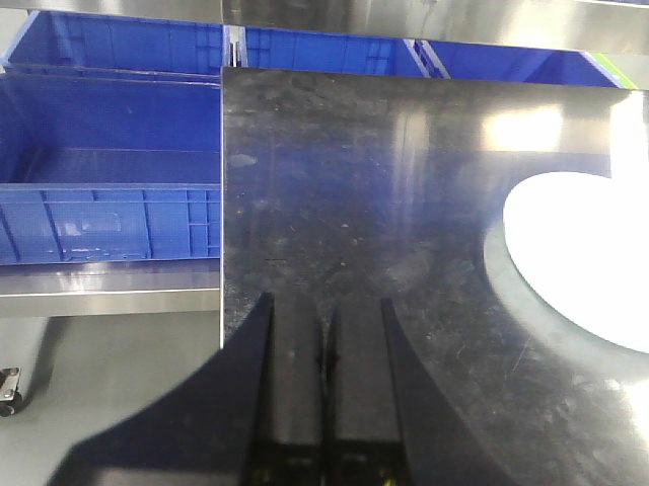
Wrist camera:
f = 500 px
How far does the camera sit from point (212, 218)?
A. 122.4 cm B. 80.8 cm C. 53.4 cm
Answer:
B
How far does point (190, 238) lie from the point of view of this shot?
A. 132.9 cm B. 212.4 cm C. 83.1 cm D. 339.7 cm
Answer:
C
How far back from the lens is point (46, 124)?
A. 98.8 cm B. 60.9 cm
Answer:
A
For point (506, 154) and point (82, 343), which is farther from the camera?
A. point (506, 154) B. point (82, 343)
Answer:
B
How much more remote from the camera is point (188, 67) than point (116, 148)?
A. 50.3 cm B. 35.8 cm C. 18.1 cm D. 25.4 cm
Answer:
B
